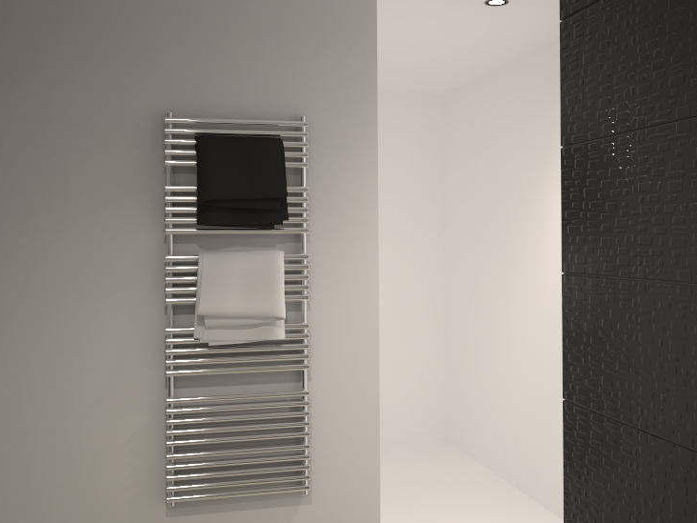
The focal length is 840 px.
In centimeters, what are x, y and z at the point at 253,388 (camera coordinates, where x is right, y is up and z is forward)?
(-32, -43, 289)

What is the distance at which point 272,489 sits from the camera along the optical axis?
287 centimetres

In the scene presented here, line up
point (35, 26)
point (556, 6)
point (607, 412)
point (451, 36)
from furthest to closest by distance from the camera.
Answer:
point (451, 36) → point (556, 6) → point (35, 26) → point (607, 412)

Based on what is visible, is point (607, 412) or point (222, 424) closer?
point (607, 412)

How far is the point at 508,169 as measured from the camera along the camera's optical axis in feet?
16.5

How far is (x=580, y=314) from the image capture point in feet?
5.84

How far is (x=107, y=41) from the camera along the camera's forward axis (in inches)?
108

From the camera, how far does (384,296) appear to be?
20.0 ft

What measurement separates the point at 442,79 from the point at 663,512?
14.3ft

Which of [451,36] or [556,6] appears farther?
[451,36]

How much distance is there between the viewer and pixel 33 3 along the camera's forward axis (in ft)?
8.85

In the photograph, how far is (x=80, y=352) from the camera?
276cm

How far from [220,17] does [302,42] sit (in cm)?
29

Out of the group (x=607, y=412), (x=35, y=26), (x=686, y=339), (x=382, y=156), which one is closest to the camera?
(x=686, y=339)

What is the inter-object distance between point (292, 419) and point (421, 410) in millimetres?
3382

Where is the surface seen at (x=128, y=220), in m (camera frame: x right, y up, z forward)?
(-0.72, 0.13, 2.78)

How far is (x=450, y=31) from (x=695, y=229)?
3.06 meters

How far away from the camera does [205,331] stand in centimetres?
278

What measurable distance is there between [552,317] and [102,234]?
2595 mm

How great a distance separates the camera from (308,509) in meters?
2.94

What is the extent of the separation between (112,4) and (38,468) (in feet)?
4.94

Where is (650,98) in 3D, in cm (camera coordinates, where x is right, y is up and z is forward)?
(55, 30, 151)
